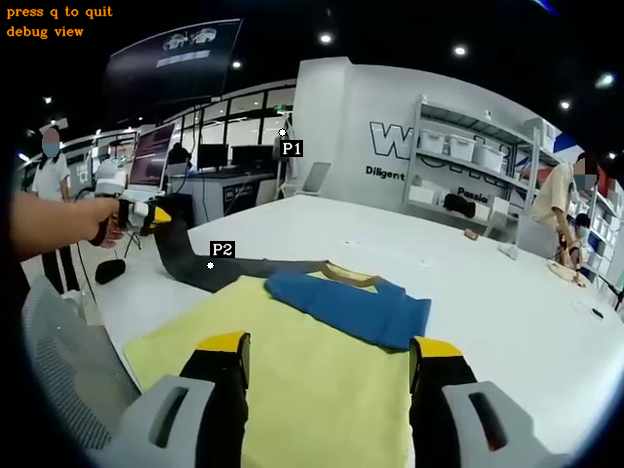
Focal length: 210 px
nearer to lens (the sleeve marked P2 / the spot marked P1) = the sleeve marked P2
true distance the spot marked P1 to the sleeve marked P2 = 2536mm
